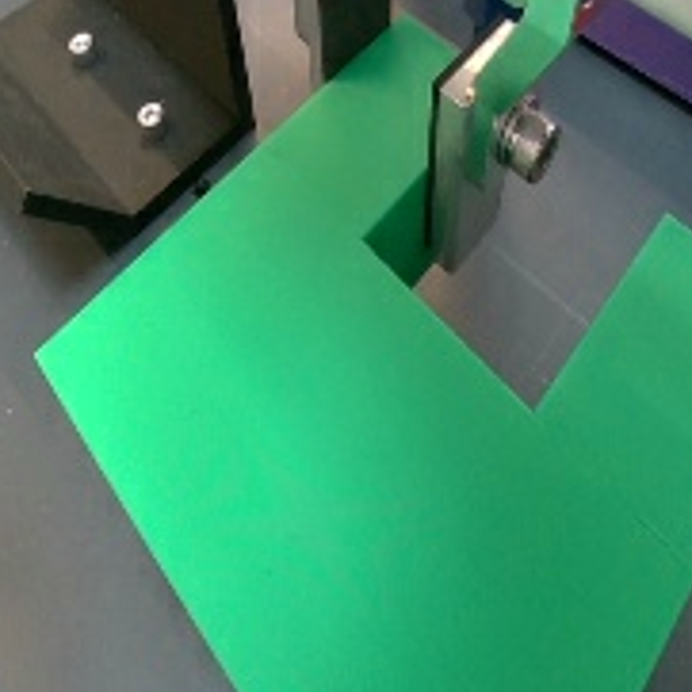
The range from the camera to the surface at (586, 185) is 218 mm.
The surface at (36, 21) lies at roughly 265 mm from the camera.
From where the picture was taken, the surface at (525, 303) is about 198 mm away.
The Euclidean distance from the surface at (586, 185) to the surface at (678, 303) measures 114 mm.
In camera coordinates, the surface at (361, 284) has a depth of 121 mm.
